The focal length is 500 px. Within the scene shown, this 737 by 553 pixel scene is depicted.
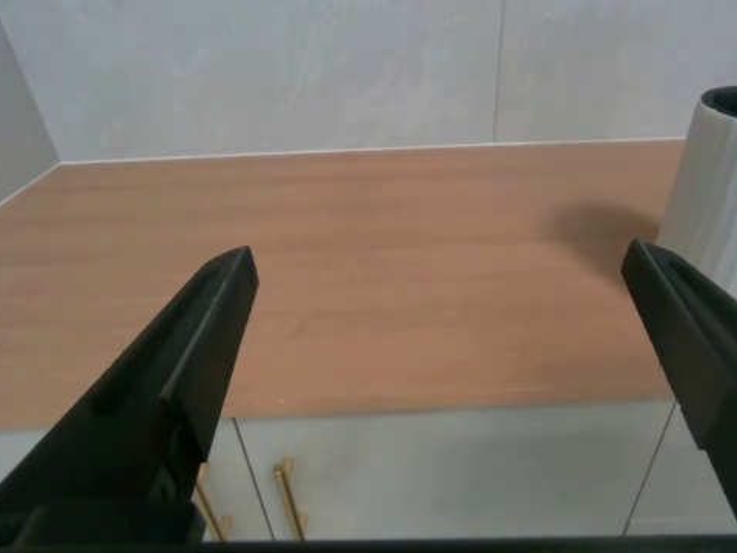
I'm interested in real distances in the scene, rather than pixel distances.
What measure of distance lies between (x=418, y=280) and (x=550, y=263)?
0.513ft

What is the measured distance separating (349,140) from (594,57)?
442 mm

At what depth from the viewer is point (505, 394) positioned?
40.9cm

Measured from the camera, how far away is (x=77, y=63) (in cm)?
84.2

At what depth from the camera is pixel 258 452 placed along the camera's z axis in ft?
1.413

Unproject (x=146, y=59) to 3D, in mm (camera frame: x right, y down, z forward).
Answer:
(-356, -351, 835)

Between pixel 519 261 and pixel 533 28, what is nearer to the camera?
pixel 519 261

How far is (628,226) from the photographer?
62.5 cm

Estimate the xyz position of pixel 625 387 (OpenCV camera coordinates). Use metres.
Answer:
(0.216, 0.093, 0.403)

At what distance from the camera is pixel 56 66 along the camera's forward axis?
2.777 feet

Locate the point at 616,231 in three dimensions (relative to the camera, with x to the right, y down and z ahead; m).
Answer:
(0.317, -0.058, 0.615)

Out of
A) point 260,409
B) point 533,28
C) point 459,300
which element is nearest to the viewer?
point 260,409

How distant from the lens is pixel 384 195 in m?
0.744

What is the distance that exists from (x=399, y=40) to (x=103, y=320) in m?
0.602

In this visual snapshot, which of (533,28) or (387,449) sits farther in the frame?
(533,28)

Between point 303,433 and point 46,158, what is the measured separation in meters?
0.772

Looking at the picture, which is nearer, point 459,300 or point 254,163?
point 459,300

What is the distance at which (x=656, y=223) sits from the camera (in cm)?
62.7

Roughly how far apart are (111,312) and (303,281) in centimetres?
20.3

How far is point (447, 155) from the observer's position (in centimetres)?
86.9

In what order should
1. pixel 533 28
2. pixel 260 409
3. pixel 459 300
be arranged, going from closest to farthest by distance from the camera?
pixel 260 409 → pixel 459 300 → pixel 533 28

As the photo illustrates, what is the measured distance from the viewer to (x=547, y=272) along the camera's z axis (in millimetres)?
551

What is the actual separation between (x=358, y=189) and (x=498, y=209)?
21.4cm
